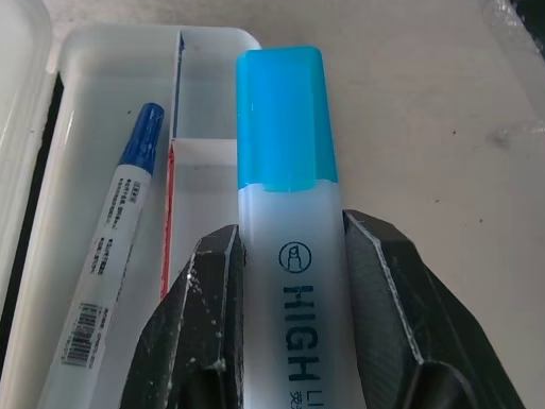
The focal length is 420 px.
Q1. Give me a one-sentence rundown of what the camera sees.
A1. A black two-jaw gripper is around a white highlighter with a light blue cap, next to a translucent plastic case holding a white marker with a dark blue cap.

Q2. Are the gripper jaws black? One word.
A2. Yes

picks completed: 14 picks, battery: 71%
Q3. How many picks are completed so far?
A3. 14 picks have been completed.

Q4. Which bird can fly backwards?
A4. The hummingbird

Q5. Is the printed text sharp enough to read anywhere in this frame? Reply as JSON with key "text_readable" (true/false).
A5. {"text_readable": true}

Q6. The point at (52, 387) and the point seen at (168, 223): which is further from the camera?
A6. the point seen at (168, 223)

